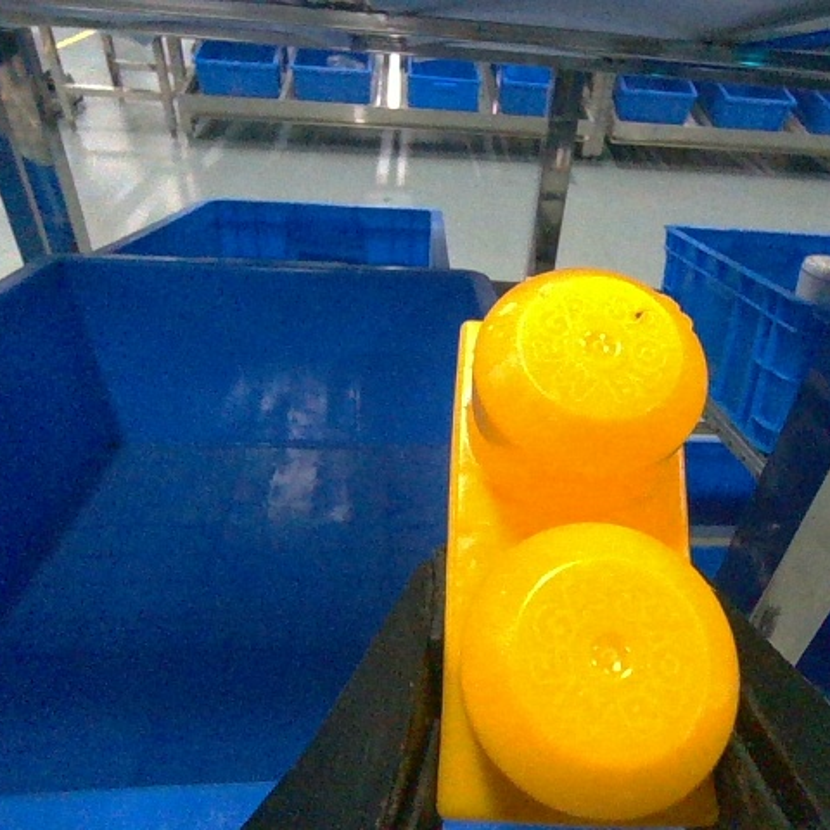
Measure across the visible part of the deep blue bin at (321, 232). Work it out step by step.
Real span ≈ 33.4 cm
Endpoints: (150, 225), (446, 238)
Apparent span = √((446 − 150)² + (238 − 225)²) = 296 px
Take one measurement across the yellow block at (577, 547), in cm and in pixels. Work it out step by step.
Real span ≈ 2.7 cm
Endpoints: (449, 543), (689, 551)
Apparent span = √((689 − 449)² + (551 − 543)²) = 240 px
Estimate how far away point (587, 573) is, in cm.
6.6
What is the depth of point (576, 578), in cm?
6.5
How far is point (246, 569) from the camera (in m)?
0.50
